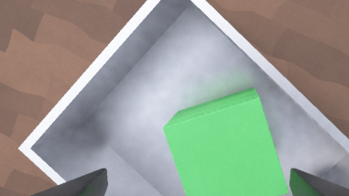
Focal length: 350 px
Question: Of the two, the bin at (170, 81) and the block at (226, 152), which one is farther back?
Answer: bin

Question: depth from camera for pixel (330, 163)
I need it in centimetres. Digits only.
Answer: 24.5

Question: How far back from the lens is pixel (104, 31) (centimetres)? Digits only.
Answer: 26.3

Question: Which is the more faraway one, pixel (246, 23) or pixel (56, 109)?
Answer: pixel (246, 23)

